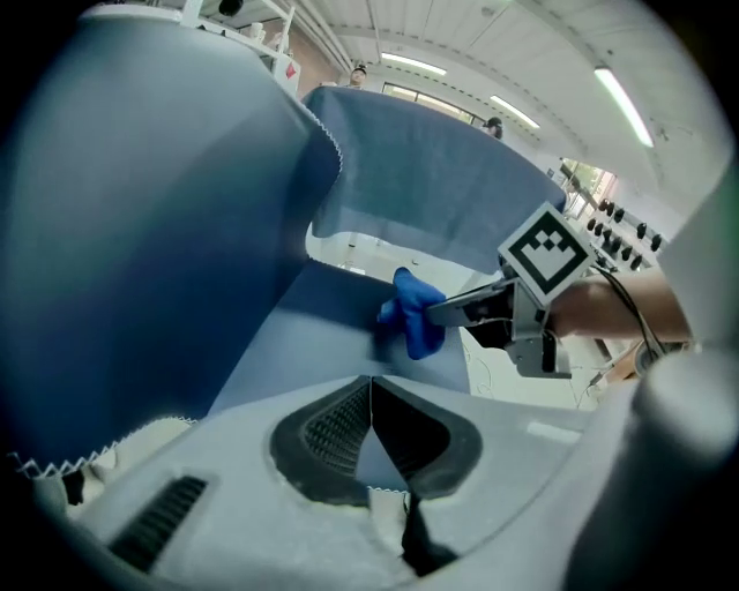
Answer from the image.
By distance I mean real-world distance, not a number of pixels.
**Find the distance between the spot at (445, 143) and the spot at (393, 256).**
approximately 1083 mm

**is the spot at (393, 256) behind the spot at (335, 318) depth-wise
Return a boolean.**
true

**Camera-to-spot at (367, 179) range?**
approximately 335 mm

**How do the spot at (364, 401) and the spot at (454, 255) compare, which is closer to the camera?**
the spot at (364, 401)

